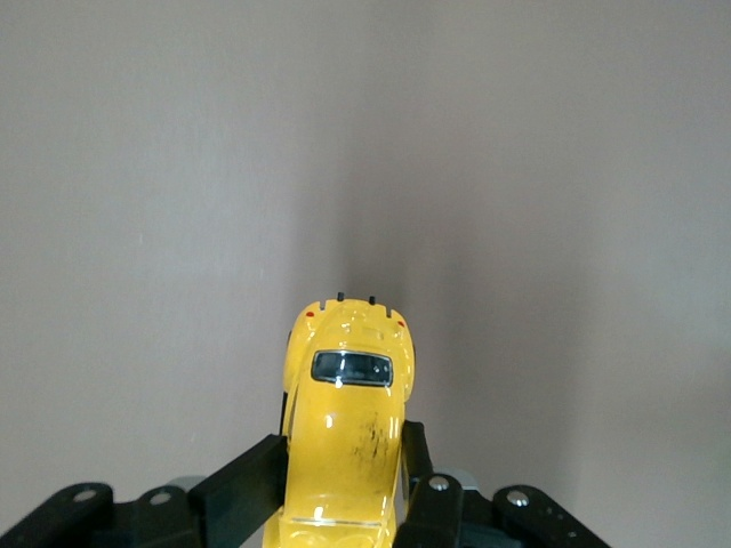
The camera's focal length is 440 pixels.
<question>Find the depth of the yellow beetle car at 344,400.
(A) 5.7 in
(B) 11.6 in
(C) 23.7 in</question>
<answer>A</answer>
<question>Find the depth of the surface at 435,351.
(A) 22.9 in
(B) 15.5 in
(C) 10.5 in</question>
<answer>B</answer>
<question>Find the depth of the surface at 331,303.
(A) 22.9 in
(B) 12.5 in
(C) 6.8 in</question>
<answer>C</answer>
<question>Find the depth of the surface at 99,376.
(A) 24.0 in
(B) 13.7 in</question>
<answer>B</answer>
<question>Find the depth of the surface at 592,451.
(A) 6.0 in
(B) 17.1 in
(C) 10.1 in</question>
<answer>B</answer>
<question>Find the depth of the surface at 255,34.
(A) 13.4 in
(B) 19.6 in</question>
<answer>A</answer>
